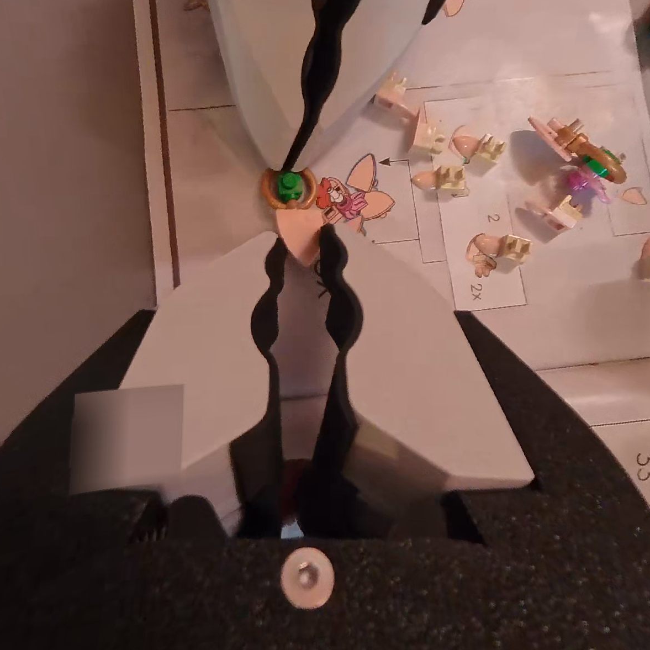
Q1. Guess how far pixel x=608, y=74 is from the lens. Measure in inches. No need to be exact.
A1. 6 inches.

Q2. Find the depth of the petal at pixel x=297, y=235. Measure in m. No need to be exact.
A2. 0.14 meters.

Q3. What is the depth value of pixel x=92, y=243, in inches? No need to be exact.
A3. 6 inches.

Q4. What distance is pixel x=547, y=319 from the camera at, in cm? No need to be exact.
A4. 15 centimeters.

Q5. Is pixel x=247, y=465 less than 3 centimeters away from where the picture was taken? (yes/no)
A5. No.

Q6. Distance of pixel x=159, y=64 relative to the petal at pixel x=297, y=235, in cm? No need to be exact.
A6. 8 centimeters.

